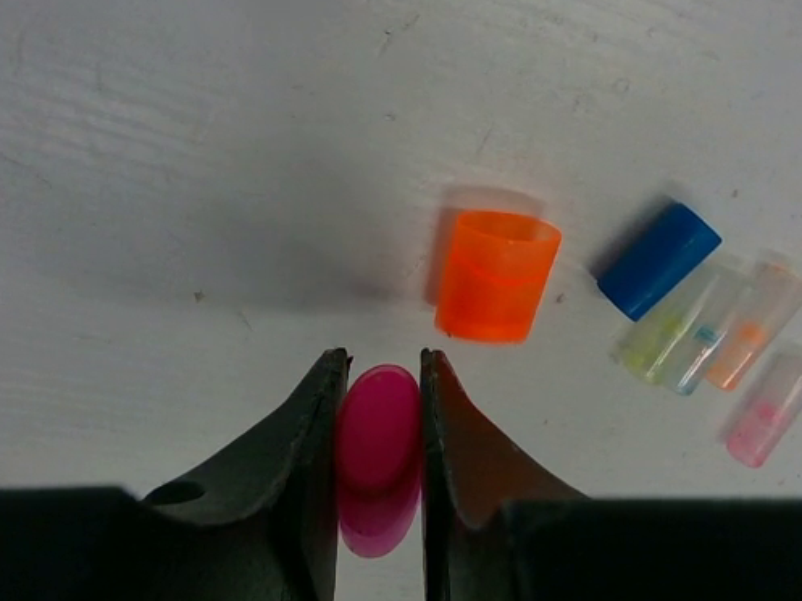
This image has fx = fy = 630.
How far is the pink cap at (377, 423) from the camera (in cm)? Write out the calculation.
True size ~ 2.6 cm
Edges: (377, 367), (377, 493)
Apparent size = 493 - 367 = 126 px
Distance = focal length * true size / apparent size = 630 * 2.6 / 126 = 13.0 cm
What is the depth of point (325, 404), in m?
0.115
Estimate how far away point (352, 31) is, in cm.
13.3
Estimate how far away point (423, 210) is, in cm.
15.5
